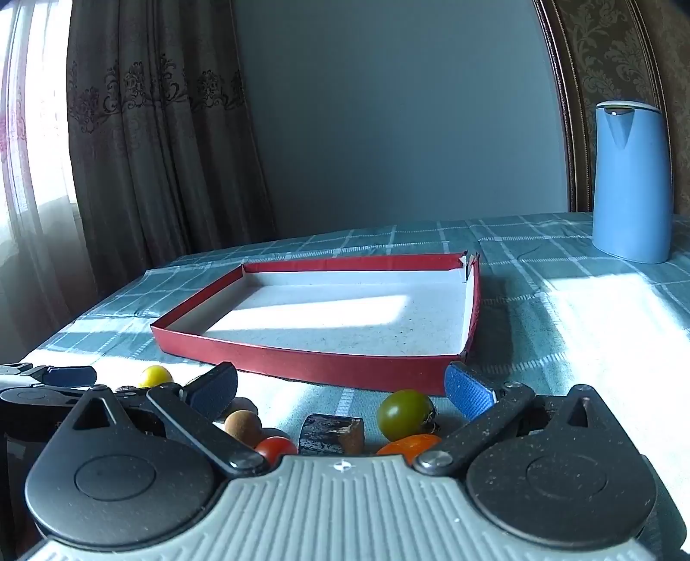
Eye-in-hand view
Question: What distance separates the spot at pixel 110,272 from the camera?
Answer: about 33.0 inches

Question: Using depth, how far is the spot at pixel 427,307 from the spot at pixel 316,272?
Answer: about 6.3 inches

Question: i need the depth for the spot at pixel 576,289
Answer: about 11.1 inches

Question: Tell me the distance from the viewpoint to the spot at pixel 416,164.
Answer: about 42.1 inches

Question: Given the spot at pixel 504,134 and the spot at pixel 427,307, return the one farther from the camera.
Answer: the spot at pixel 504,134

